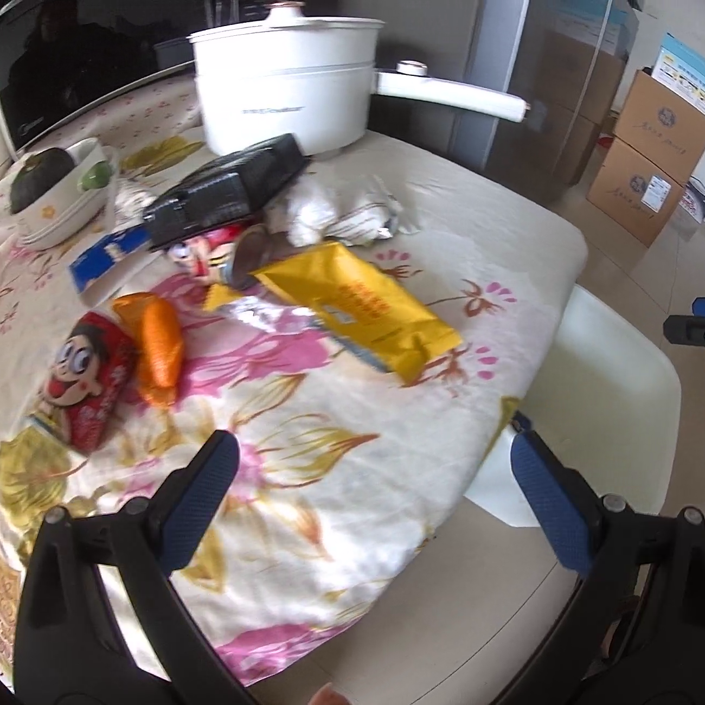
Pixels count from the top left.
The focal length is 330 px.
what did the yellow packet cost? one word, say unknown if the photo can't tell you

Unknown

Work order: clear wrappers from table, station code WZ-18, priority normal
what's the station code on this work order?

The station code is WZ-18.

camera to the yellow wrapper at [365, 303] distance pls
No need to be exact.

9 in

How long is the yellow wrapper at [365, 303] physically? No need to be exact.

5 in

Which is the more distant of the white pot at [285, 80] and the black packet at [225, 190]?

the white pot

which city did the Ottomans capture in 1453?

The Ottomans captured Constantinople in 1453.

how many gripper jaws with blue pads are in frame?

There are two gripper jaws with blue pads.

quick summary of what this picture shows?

A gripper with two dark jaws faces a table with a floral cloth, holding snack wrappers, a white long-handled pot and a bowl, with cardboard boxes on the floor behind.

